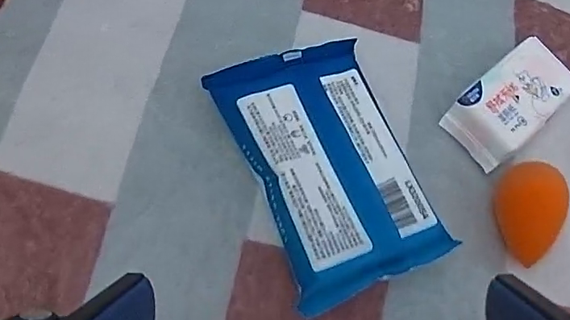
<question>Planning a pinch grasp on the white packet seen at (513, 101): how wide is it?
A. 4.2 centimetres
B. 17.9 centimetres
C. 2.1 centimetres
D. 8.7 centimetres</question>
<answer>A. 4.2 centimetres</answer>
<question>what depth is the white packet seen at (513, 101) at
A. 64.3 centimetres
B. 31.9 centimetres</question>
<answer>B. 31.9 centimetres</answer>
<question>How far back from the lens is the blue packet seen at (356, 221)?
A. 74.8 centimetres
B. 26.8 centimetres
C. 44.8 centimetres
D. 16.0 centimetres</question>
<answer>B. 26.8 centimetres</answer>
<question>For the log: distance between the striped rug seen at (69, 155) and the blue packet seen at (356, 221)?
A. 14.0 centimetres
B. 26.1 centimetres</question>
<answer>A. 14.0 centimetres</answer>
